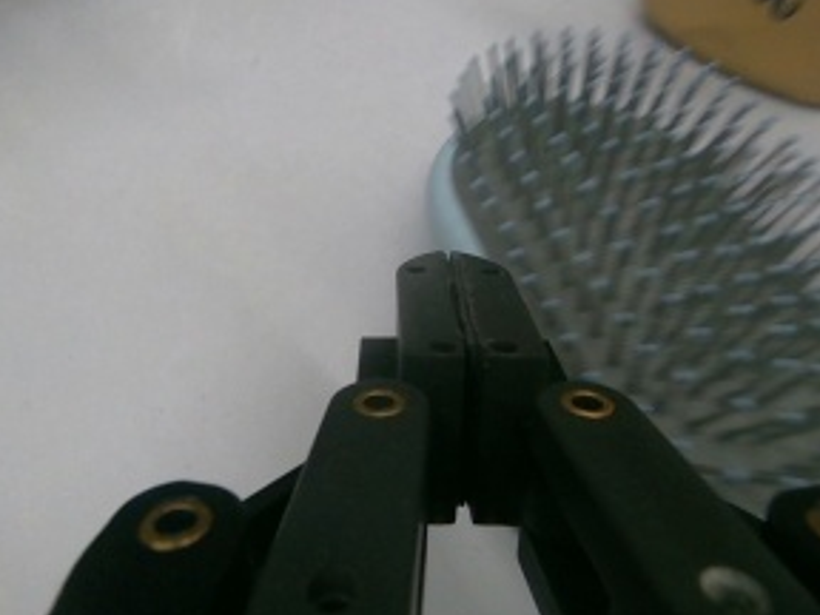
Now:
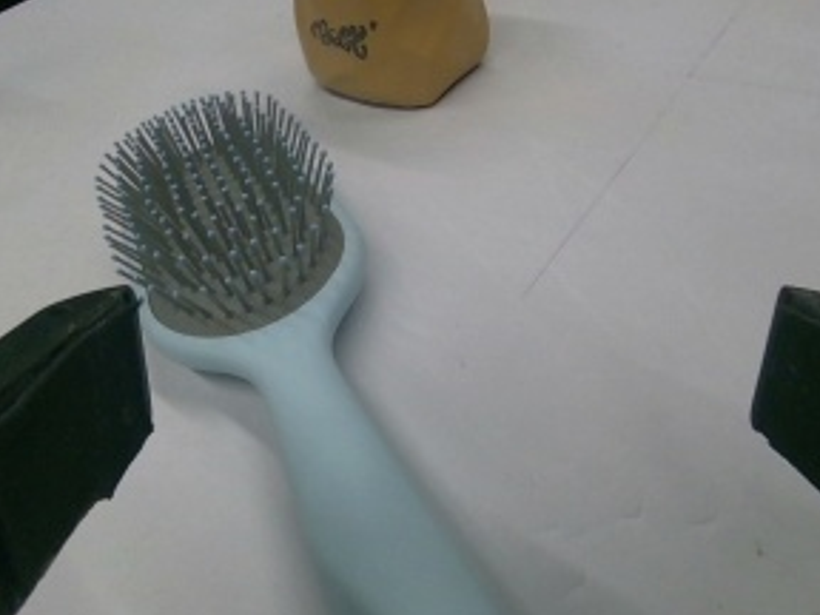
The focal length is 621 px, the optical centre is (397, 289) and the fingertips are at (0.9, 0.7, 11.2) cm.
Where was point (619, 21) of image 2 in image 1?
out of view
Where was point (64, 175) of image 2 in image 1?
[274, 67]
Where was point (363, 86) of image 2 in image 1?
[740, 53]
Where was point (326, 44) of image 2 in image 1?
out of view
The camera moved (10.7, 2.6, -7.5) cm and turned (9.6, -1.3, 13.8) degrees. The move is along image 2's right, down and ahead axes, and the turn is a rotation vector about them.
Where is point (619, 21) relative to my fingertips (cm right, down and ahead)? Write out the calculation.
Same point in image 1: out of view, so can't triangulate
Estimated depth: about 29.1 cm
Right of the camera: about 10.5 cm
Down from the camera: about -12.7 cm
From the fingertips = (right, down, depth) - fingertips = (10.5, -12.7, 29.1) - (0.9, 0.7, 11.2) = (9.6, -13.4, 17.9) cm
Between the fingers? no
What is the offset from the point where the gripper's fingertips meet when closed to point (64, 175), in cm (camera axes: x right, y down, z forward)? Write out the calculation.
Same point in image 1: (274, 67)
Lens distortion: small
Corrected for the turn = (274, 67) rotated by (-9.6, 1.3, -13.8) degrees = (258, 210)
Parallax in x = 258 - 64 = 194 px
Pixels from centre = 258 - 397 = -139 px
Depth = (focal length * move right - pixels from centre * move ahead) / parallax = (621 * 10.7 - (-139) * (-7.5)) / 194 = (6644.7 - 1042.5) / 194 = 5602.2 / 194 = 28.9 cm
Right of the camera = (x - centre x) * depth / focal length = (64 - 397) * 28.9 / 621 = -15.5 cm
Down from the camera = (y - centre y) * depth / focal length = (175 - 289) * 28.9 / 621 = -5.3 cm
From the fingertips = (right, down, depth) - fingertips = (-15.5, -5.3, 28.9) - (0.9, 0.7, 11.2) = (-16.4, -6.0, 17.7) cm
Between the fingers? no
